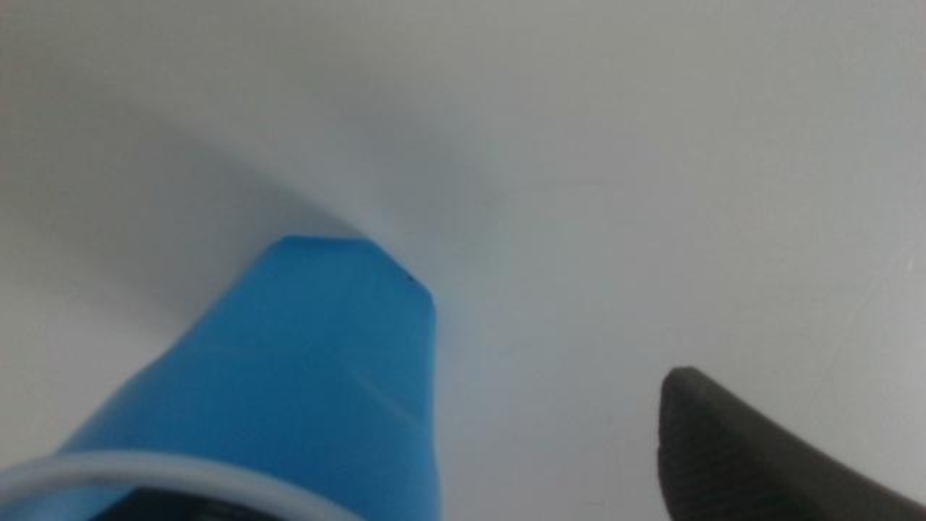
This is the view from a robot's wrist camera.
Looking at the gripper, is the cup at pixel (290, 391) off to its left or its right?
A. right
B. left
B. left
